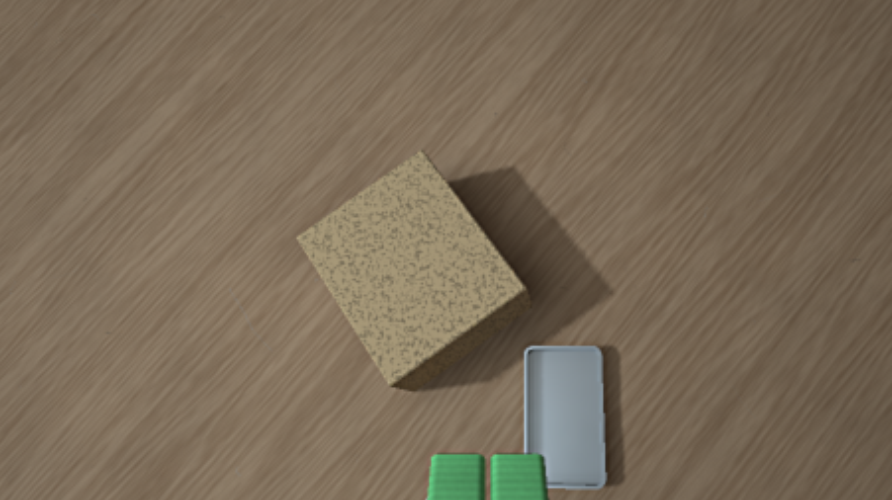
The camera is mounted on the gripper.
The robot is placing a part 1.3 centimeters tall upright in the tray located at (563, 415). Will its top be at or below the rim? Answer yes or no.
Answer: no
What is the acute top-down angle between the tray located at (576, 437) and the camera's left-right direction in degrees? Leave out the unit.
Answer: 88
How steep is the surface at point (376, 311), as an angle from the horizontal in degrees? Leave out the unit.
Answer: 0
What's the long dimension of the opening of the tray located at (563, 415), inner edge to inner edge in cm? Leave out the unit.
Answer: 6.6
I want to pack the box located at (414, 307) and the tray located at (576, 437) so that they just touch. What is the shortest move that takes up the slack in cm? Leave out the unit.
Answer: 1.8
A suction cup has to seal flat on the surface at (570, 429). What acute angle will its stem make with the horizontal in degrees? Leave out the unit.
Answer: 90
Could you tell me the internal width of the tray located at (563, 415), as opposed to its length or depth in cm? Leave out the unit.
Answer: 3.6
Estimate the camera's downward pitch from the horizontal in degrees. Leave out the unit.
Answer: 69
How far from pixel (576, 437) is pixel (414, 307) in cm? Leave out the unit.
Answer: 10.5
